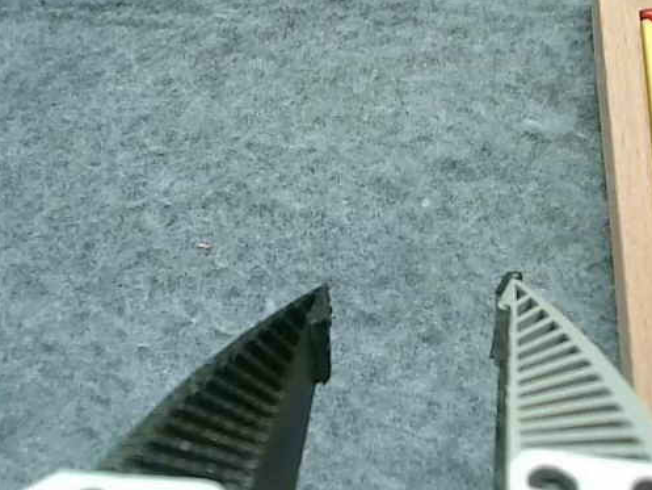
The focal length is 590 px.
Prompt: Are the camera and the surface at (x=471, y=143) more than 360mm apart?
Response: No

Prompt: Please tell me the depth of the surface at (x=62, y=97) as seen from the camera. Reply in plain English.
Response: The scene depth at the surface at (x=62, y=97) is 201mm.

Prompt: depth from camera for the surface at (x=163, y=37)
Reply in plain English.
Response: Seen from the camera, the surface at (x=163, y=37) lies at a depth of 197mm.

